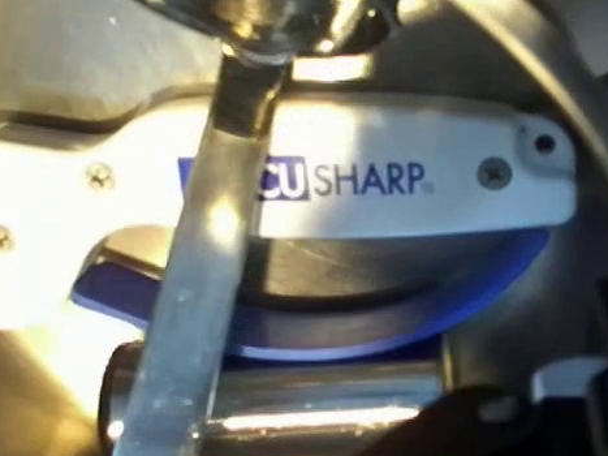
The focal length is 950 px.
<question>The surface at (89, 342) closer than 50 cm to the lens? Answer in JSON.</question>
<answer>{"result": true}</answer>
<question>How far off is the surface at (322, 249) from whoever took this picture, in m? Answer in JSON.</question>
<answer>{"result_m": 0.230}</answer>
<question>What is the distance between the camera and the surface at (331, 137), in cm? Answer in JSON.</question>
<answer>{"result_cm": 20.7}</answer>
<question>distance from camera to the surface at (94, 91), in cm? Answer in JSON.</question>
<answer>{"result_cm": 22.5}</answer>
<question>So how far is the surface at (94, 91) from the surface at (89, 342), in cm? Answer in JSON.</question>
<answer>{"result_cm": 6.3}</answer>
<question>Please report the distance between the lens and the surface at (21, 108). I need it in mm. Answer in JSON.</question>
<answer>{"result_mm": 229}</answer>
